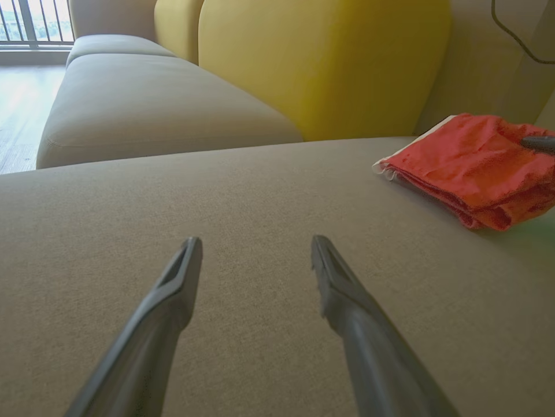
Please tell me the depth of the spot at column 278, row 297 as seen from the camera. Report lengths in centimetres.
It's about 19.2 cm away.
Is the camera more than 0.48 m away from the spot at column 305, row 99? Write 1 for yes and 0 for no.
1
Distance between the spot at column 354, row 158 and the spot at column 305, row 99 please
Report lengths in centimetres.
My estimate is 38.4 cm.
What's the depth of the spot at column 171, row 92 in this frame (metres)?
Approximately 0.744 m.
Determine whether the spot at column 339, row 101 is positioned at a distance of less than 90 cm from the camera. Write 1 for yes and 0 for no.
1
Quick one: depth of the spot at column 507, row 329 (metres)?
Looks like 0.209 m.
